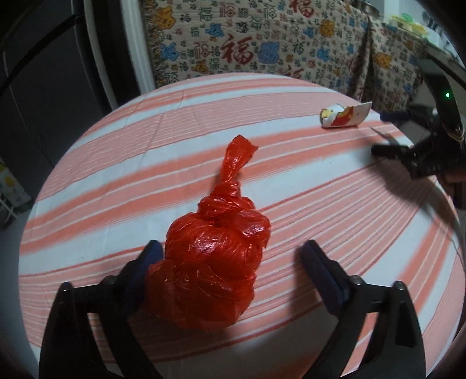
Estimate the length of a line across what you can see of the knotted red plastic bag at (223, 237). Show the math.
Actual size ≈ 4.8 cm
Endpoints: (181, 216), (261, 257)
Apparent size = √((261 - 181)² + (257 - 216)²) = 90 px
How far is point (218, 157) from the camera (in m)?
0.163
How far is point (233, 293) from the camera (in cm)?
7.1
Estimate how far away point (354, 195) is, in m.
0.136
